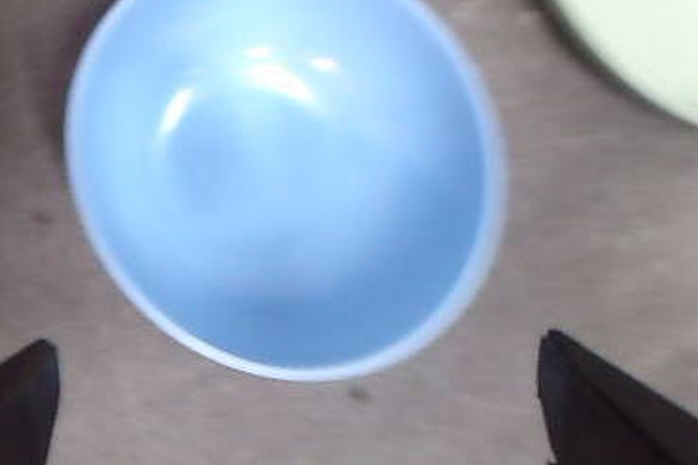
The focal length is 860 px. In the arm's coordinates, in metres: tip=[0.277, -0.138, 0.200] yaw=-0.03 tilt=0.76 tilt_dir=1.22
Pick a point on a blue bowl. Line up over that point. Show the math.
Blue bowl: pixel (284, 157)
Going straight down, the gripper lands at: (155, 424)
Offset right in the image ≈ 0.038 m
Offset up in the image ≈ 0.089 m
Image right, in the arm's axes = (cos(yaw), sin(yaw)) = (cos(-0.03), sin(-0.03)) = (1.000, -0.030)
Image up, in the arm's axes = (-sin(yaw), cos(yaw)) = (0.030, 1.000)
Move = offset right × image right + offset up × image up = 0.038 × (1.000, -0.030) + 0.089 × (0.030, 1.000) = (0.041, 0.088) m
Goal = tip + move = (0.277, -0.138) + (0.041, 0.088) = (0.318, -0.050) m
Length of the move = √(0.041² + 0.088²) = 0.097 m
Already lined up (within 0.02 m)? 0.097 ≥ 0.02, so no
